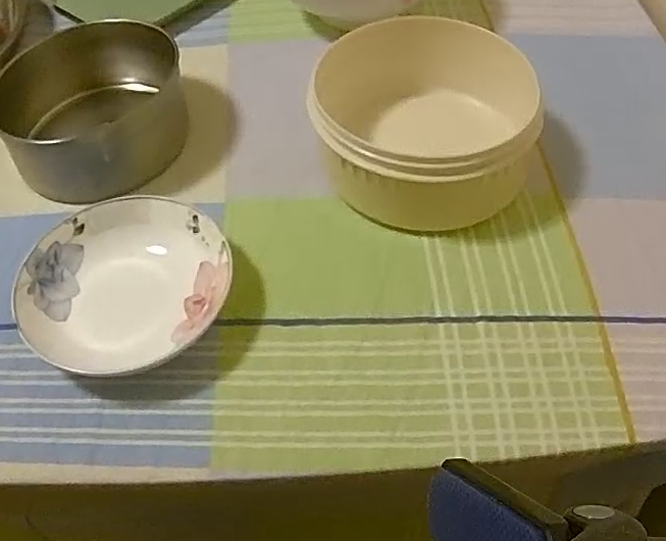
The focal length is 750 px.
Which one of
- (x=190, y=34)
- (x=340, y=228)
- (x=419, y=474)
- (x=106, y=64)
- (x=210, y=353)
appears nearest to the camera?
(x=419, y=474)

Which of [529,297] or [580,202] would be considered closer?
[529,297]

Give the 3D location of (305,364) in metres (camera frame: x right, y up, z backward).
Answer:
(-0.012, -0.041, -0.335)

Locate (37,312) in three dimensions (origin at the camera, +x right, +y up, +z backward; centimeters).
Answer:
(-13.8, -2.0, -34.1)

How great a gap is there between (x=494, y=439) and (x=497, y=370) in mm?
33

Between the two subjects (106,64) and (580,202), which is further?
(106,64)

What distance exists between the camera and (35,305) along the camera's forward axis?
344 millimetres

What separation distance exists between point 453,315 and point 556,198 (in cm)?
9.6

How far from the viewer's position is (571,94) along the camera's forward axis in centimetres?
44.5

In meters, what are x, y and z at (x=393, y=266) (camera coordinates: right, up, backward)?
(0.029, 0.002, -0.369)

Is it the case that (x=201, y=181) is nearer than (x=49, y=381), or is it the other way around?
(x=49, y=381)

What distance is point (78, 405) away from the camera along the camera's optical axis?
0.327 m

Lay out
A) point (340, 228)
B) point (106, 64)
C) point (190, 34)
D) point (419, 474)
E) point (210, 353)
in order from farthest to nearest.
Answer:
1. point (190, 34)
2. point (106, 64)
3. point (340, 228)
4. point (210, 353)
5. point (419, 474)

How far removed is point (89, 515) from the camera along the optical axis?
1.047ft

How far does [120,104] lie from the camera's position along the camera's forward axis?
1.492ft

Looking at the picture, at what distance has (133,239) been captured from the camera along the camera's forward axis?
0.373 meters

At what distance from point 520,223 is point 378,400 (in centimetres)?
12.4

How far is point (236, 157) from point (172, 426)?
0.545 ft

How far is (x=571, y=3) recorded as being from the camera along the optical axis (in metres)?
0.507

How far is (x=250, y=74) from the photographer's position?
47.1 centimetres

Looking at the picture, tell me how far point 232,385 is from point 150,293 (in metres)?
0.065

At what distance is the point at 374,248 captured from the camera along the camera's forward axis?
0.375m

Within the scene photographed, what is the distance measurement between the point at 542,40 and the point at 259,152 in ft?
0.683
